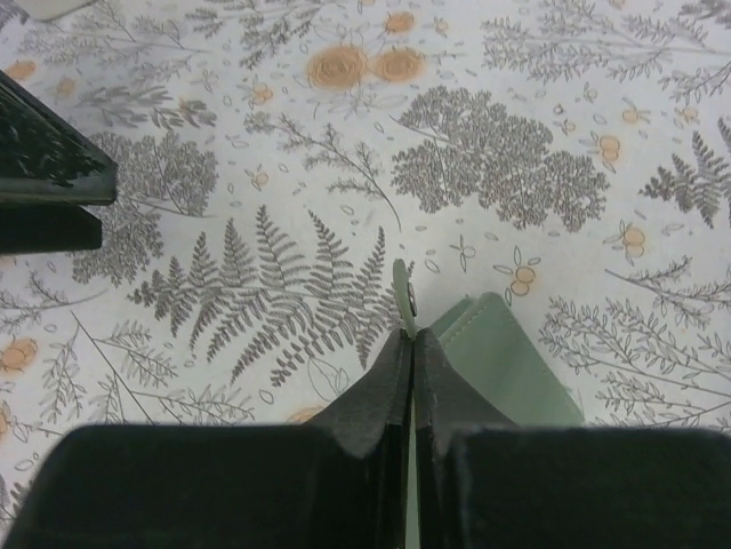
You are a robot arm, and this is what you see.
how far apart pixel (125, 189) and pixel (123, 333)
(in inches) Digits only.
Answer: 3.7
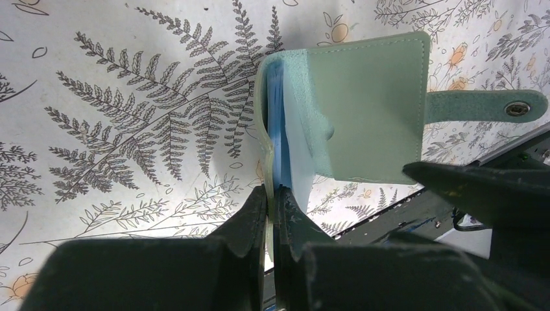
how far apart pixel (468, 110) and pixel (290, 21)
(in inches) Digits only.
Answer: 4.4
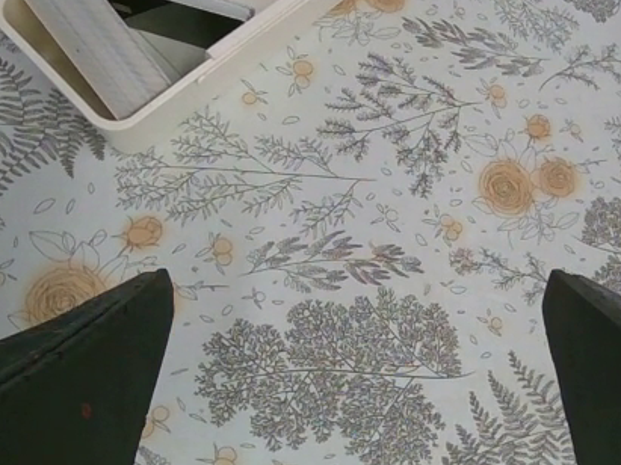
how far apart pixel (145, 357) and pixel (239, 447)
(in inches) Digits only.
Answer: 9.5
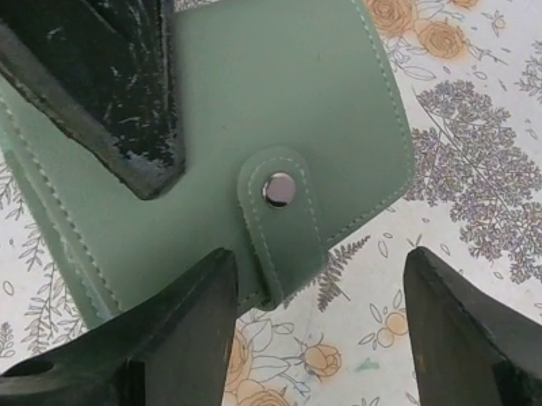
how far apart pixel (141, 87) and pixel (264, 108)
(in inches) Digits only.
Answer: 1.4
